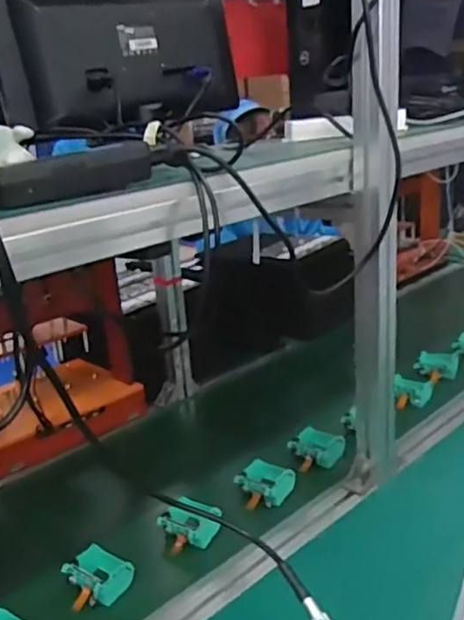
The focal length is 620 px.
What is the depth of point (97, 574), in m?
0.77
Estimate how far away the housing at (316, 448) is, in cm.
102.9
